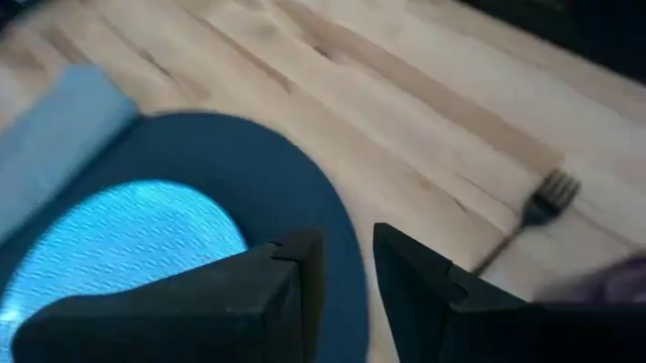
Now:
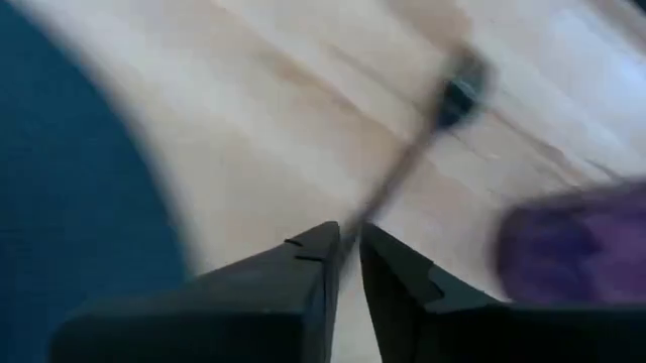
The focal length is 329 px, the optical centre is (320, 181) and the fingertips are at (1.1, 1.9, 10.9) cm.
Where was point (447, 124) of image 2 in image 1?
[535, 221]
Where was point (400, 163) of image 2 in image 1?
[499, 245]
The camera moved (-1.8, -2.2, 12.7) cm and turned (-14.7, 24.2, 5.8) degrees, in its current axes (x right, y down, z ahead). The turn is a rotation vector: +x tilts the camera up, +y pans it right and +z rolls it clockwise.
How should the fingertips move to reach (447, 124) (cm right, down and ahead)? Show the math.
Match in image 1: (535, 221)
Lens distortion: small
Corrected for the turn = (535, 221) rotated by (14.7, -24.2, -5.8) degrees = (371, 123)
Disparity in x = 371 − 447 = -76 px
Pixels from centre = 371 − 320 = 51 px
Depth = (focal length × move right − pixels from centre × move ahead) / disparity = (329 × (-1.8) − 51 × 12.7) / (-76) = (-592.2 − 647.7) / (-76) = -1239.9 / (-76) = 16.3 cm
Right of the camera = (x − centre x) × depth / focal length = (447 − 320) × 16.3 / 329 = 6.3 cm
Down from the camera = (y − centre y) × depth / focal length = (124 − 181) × 16.3 / 329 = -2.8 cm
From the fingertips = (right, down, depth) − fingertips = (6.3, -2.8, 16.3) − (1.1, 1.9, 10.9) = (5.2, -4.7, 5.4) cm
Would the fingertips close on that exact spot? no
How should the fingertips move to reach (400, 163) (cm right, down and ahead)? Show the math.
Match in image 1: (499, 245)
Lens distortion: small
Corrected for the turn = (499, 245) rotated by (14.7, -24.2, -5.8) degrees = (344, 147)
Disparity in x = 344 − 400 = -56 px
Pixels from centre = 344 − 320 = 24 px
Depth = (focal length × move right − pixels from centre × move ahead) / disparity = (329 × (-1.8) − 24 × 12.7) / (-56) = (-592.2 − 304.8) / (-56) = -897 / (-56) = 16.0 cm
Right of the camera = (x − centre x) × depth / focal length = (400 − 320) × 16.0 / 329 = 3.9 cm
Down from the camera = (y − centre y) × depth / focal length = (163 − 181) × 16.0 / 329 = -0.9 cm
From the fingertips = (right, down, depth) − fingertips = (3.9, -0.9, 16.0) − (1.1, 1.9, 10.9) = (2.8, -2.8, 5.1) cm
Would the fingertips close on that exact spot? no
